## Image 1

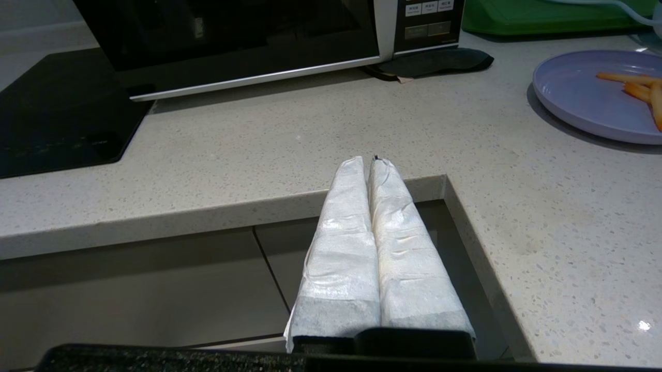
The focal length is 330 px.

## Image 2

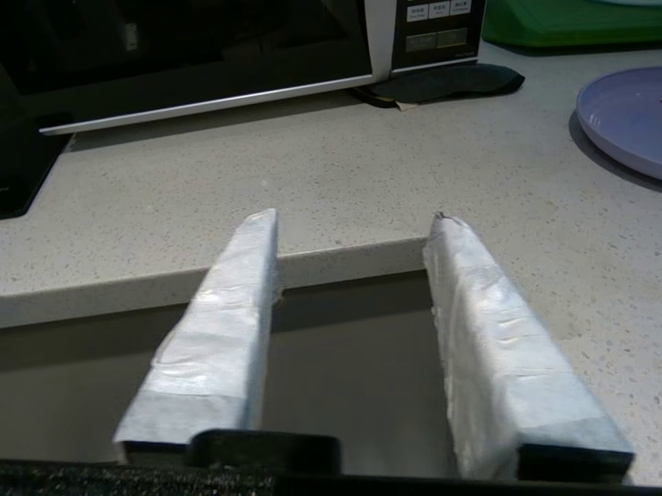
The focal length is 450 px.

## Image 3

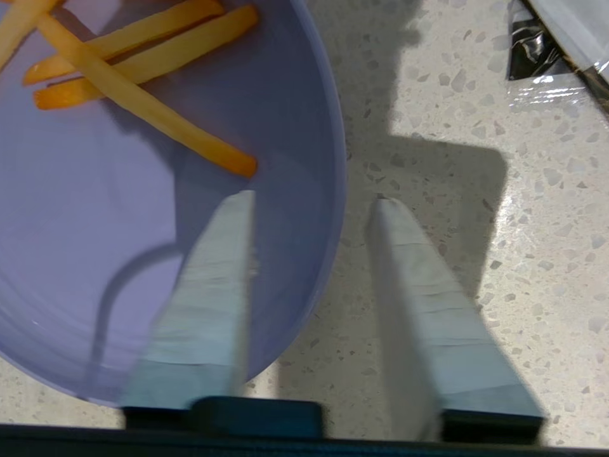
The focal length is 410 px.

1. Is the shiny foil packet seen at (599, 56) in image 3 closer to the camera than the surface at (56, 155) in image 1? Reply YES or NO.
YES
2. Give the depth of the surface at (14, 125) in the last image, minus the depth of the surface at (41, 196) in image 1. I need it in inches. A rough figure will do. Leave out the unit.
-9
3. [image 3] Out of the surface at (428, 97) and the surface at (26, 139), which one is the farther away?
surface at (26, 139)
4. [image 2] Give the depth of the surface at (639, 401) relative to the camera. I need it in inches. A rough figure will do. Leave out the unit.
10
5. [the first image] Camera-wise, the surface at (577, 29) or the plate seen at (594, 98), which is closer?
plate seen at (594, 98)
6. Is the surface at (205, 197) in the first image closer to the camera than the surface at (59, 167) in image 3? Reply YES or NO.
NO
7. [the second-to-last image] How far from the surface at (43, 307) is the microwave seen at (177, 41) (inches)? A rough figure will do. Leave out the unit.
11
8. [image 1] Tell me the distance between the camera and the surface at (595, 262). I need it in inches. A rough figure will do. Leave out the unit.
10
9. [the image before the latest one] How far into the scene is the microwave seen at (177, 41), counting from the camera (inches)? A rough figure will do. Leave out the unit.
17
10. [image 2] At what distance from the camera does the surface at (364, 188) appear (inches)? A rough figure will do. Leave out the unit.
15
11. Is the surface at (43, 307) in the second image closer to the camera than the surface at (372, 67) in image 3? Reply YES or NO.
NO
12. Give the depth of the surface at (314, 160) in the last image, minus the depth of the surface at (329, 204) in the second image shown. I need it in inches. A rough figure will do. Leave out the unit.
-9
